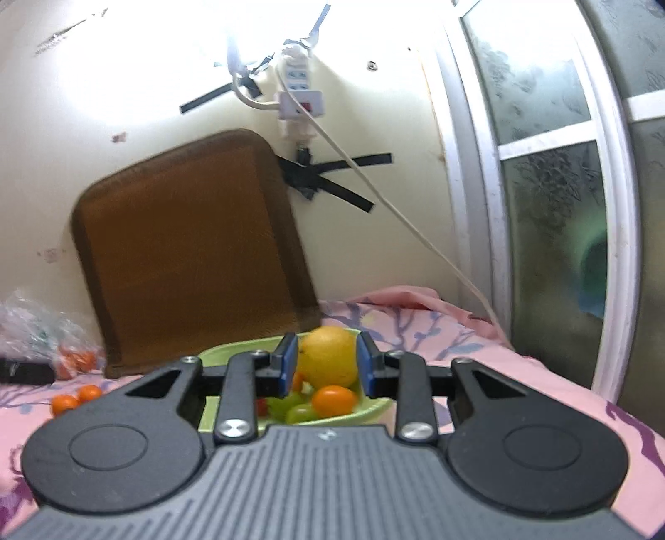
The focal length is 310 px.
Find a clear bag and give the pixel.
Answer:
(38, 328)

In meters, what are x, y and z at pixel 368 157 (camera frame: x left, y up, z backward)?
(-0.070, 0.173, -0.467)

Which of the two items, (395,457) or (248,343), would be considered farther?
(248,343)

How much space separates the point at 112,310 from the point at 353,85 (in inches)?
21.66

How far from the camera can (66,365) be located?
35.4 centimetres

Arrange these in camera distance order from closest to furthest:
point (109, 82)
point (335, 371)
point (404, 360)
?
point (404, 360), point (335, 371), point (109, 82)

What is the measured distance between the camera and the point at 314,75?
0.441m

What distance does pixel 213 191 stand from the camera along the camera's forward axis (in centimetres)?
42.4

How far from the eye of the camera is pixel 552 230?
33.5 cm

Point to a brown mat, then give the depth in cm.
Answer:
[187,258], 42.8 cm

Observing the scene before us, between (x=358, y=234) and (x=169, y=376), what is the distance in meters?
0.421

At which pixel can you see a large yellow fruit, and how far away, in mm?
[328,357], 255 mm

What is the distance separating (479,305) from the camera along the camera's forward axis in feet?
1.576

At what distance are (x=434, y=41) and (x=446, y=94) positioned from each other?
11.5 centimetres

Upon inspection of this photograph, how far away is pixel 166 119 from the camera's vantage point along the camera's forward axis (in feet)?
1.365

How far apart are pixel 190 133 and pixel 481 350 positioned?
0.503m

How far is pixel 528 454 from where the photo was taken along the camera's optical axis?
0.124 ft

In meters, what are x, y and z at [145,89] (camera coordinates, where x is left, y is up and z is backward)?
(0.307, 0.303, -0.403)

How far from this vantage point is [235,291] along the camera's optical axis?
44.1 centimetres

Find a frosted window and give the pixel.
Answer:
(553, 208)

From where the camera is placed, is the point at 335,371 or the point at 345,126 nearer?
the point at 335,371
